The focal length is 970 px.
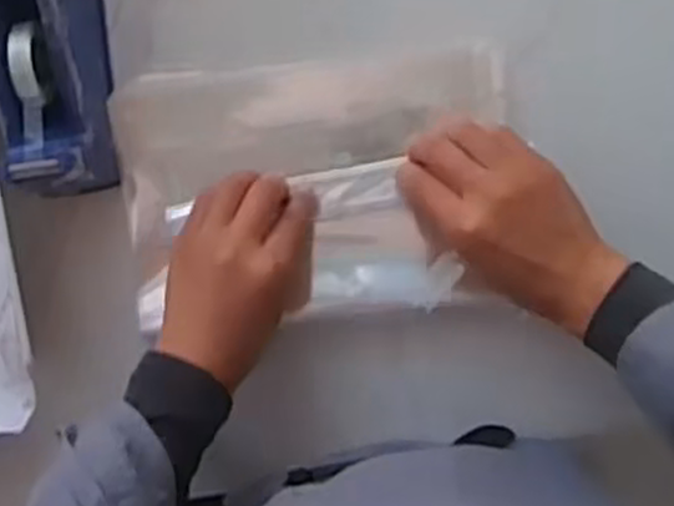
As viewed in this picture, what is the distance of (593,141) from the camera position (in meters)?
0.61

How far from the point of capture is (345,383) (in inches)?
23.50

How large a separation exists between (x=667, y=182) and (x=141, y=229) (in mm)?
331

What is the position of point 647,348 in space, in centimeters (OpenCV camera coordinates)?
(15.8, 4.8, 50.5)

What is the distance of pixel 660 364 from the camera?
1.633 ft

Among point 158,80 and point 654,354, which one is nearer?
point 654,354

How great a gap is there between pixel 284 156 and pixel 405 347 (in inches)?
5.50

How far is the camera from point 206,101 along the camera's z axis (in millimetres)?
604

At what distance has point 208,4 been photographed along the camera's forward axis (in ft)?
2.00

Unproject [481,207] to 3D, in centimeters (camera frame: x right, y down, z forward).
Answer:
(7.8, -2.5, 52.8)

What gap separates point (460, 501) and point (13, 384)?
0.29m

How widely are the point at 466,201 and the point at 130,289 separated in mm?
218

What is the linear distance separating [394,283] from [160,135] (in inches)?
6.81

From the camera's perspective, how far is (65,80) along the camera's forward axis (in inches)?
21.19

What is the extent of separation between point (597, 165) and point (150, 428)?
319mm

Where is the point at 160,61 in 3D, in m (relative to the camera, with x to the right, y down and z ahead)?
(-0.113, -0.122, 0.606)

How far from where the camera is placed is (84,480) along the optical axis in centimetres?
49.3

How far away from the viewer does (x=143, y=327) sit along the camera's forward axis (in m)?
0.60

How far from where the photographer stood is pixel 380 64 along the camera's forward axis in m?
0.60
